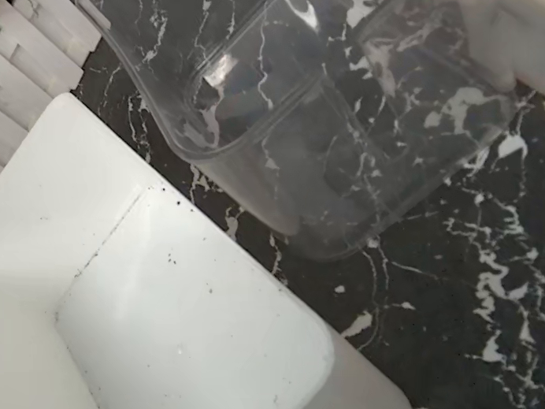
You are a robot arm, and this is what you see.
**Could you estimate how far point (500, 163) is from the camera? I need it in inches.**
approx. 10.6 in

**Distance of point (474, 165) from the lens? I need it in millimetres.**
approx. 275 mm

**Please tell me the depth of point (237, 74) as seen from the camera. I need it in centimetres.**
approx. 36.5 cm

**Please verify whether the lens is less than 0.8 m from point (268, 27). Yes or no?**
yes

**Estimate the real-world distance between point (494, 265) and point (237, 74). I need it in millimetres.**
approx. 186 mm

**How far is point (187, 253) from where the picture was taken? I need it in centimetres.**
approx. 31.9 cm

